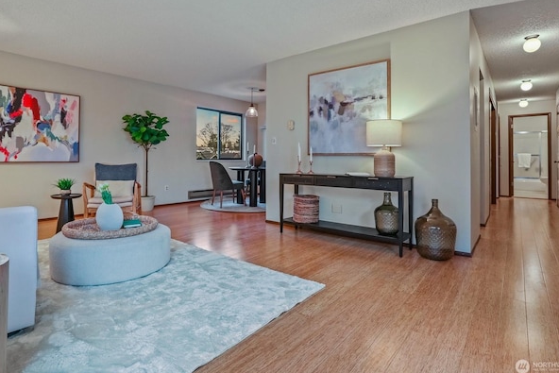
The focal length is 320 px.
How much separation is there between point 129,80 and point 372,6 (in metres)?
4.57

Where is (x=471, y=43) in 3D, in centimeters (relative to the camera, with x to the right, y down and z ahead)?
(195, -145, 317)

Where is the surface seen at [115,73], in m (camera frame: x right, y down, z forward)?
(-2.81, -1.95, 5.46)

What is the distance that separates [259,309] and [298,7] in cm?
271

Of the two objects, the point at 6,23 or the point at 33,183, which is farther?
the point at 33,183

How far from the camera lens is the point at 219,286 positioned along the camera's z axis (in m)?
2.33

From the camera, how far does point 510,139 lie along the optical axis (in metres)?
7.89

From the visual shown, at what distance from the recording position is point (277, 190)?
4.71 meters

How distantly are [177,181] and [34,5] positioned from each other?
403cm

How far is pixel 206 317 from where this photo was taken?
187cm

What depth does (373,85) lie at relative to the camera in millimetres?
3694

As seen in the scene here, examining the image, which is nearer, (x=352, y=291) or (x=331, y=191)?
(x=352, y=291)

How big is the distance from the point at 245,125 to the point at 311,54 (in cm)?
406

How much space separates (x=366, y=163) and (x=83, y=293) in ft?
10.0

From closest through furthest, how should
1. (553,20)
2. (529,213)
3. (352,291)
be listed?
(352,291) < (553,20) < (529,213)

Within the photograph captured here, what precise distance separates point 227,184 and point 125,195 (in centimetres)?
192

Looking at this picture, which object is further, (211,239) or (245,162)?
(245,162)

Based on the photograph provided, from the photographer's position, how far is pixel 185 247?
3.33 meters

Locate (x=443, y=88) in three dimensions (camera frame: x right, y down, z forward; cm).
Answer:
(167, -100, 319)

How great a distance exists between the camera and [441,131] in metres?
3.23

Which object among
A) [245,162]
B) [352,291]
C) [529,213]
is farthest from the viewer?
[245,162]

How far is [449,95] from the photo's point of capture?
3152 mm

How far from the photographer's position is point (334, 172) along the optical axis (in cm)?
408
